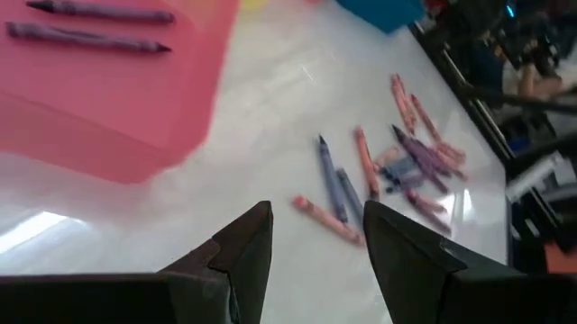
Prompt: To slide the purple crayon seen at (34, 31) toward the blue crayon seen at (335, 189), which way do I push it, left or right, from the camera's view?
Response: right

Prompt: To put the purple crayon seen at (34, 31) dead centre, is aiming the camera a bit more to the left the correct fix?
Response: yes

